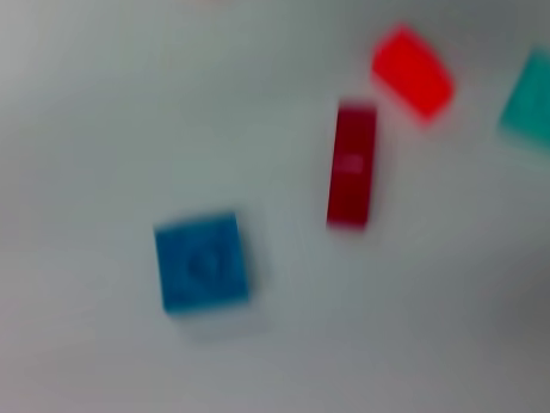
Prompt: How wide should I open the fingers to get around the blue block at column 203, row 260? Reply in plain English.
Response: Measured across, the blue block at column 203, row 260 comes to 3.1 cm.

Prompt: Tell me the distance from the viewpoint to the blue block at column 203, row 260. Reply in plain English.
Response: Along the camera's viewing axis, the blue block at column 203, row 260 is 25.5 cm out.

